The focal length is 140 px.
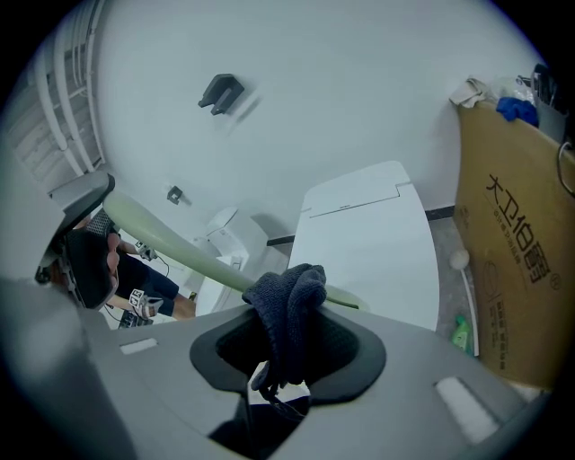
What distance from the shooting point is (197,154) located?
2.388ft

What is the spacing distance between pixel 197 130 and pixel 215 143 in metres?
0.139

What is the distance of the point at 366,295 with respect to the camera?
9.61 inches

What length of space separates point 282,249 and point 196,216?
1.156 m

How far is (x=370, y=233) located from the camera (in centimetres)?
31.4

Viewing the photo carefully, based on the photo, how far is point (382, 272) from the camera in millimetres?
247

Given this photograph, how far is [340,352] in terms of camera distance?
0.197ft

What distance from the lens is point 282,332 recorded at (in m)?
0.077

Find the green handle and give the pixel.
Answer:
(172,240)

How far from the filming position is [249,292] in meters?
0.087

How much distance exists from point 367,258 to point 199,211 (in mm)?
1627

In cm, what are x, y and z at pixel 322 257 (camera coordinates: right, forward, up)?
(9.6, 36.9, -6.5)

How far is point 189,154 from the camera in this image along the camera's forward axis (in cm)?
73.7

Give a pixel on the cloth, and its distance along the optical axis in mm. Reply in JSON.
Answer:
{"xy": [288, 314], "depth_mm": 80}

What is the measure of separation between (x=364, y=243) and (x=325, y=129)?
475mm

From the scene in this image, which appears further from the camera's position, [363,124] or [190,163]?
[190,163]

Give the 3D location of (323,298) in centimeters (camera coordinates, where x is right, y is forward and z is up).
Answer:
(2.6, 8.9, -4.6)

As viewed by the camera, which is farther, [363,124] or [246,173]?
[246,173]

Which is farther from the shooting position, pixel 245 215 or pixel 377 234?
pixel 245 215
